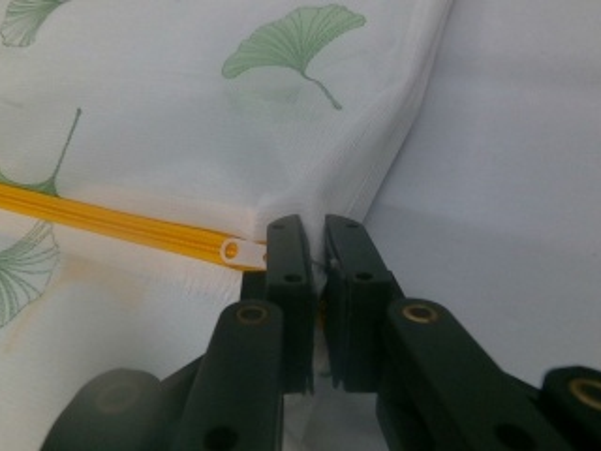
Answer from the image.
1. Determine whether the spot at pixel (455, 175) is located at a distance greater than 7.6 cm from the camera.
Yes.
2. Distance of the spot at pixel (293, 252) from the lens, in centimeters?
~8.9 cm.
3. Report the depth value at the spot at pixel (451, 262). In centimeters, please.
~12.2 cm.
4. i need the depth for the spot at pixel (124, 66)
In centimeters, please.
~17.3 cm.
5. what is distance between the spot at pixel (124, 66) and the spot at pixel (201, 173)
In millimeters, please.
~79 mm.
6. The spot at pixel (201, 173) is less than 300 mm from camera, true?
Yes.
